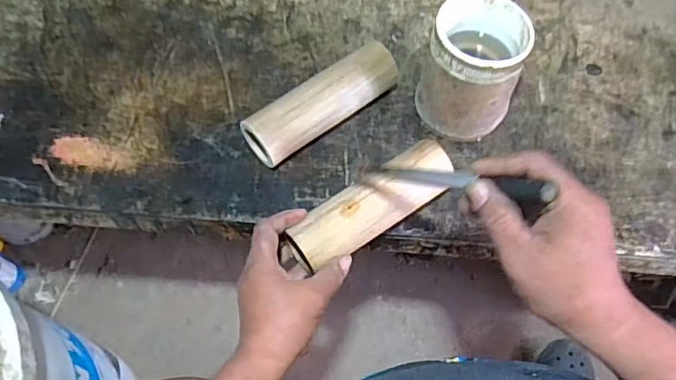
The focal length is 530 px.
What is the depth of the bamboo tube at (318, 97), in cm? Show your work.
Opposite edges: (251, 149), (392, 55)
Actual size: about 18.5 cm
Size in the image = sqrt((392 - 251)^2 + (149 - 55)^2) = 169 px
Depth = focal length * actual size / size in the image = 530 * 18.5 / 169 = 58.0 cm
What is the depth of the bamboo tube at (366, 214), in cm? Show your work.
Opposite edges: (282, 265), (449, 155)
Actual size: about 19.4 cm
Size in the image = sqrt((449 - 282)^2 + (265 - 155)^2) = 200 px
Depth = focal length * actual size / size in the image = 530 * 19.4 / 200 = 51.4 cm
